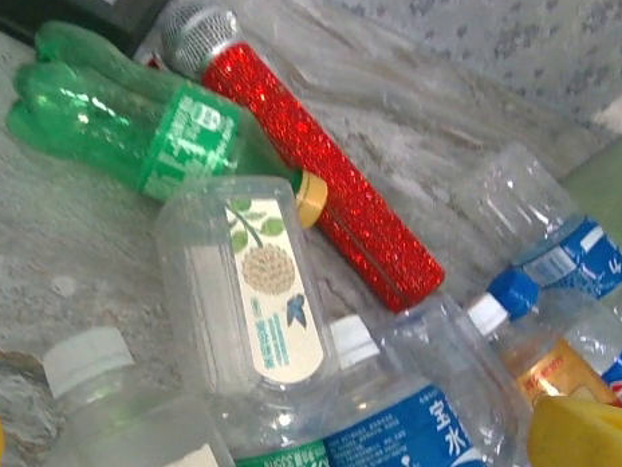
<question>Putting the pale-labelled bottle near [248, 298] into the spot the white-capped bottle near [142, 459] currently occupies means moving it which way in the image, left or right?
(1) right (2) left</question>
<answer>(2)</answer>
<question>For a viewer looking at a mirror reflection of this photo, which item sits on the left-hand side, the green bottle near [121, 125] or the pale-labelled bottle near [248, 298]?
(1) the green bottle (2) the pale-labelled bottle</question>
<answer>(2)</answer>
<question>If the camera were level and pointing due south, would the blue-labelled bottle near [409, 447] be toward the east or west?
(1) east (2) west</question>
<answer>(2)</answer>
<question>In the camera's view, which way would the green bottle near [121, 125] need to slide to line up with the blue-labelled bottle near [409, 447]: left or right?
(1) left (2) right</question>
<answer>(2)</answer>
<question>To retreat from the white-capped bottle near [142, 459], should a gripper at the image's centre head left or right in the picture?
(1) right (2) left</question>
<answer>(1)</answer>
